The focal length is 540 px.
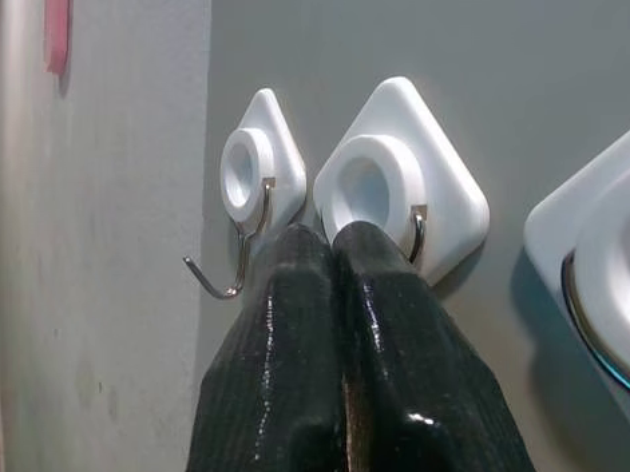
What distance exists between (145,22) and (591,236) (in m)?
0.281

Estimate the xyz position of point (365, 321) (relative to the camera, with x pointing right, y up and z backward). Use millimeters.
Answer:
(6, -11, -72)

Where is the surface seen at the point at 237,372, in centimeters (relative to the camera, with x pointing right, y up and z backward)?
(-0.9, -1.6, -6.3)

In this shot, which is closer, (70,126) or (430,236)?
(430,236)

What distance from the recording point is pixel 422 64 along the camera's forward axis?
0.380ft

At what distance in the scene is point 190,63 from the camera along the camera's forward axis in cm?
23.1

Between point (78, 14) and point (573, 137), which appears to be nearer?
point (573, 137)

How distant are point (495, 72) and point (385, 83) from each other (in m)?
0.027

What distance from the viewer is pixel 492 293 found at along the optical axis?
102 mm

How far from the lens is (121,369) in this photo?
341 mm

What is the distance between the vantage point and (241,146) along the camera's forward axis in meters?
0.173

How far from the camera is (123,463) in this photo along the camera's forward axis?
0.333 meters

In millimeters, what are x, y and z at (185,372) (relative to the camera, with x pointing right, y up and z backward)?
(-57, -60, -238)

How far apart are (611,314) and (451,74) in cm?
5.6

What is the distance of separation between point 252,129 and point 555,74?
0.101 metres

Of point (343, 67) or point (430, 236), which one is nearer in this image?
point (430, 236)

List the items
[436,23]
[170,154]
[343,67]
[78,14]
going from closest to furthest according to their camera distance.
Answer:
1. [436,23]
2. [343,67]
3. [170,154]
4. [78,14]

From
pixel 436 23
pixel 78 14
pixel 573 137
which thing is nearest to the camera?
pixel 573 137

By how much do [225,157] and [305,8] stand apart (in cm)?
5.5

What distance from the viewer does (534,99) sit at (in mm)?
94

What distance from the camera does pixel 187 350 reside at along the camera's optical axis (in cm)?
23.3

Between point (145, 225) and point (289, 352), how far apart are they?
24.6 centimetres

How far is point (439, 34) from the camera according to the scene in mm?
112
